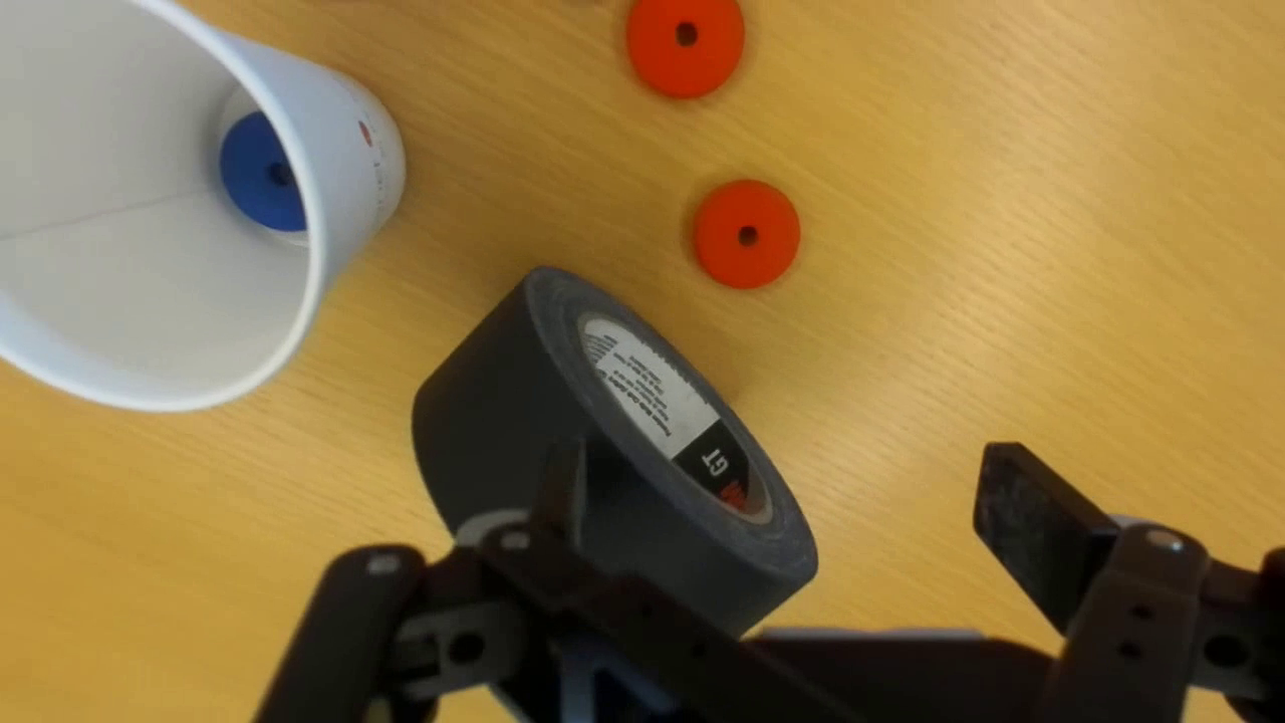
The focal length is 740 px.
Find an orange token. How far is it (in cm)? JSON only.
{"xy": [685, 33], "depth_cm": 23.1}
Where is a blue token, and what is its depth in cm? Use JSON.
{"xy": [256, 174], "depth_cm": 24.1}
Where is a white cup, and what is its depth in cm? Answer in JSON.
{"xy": [163, 294], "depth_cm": 19.6}
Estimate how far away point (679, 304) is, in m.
0.27
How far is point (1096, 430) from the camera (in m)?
0.29
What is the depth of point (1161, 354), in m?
0.28
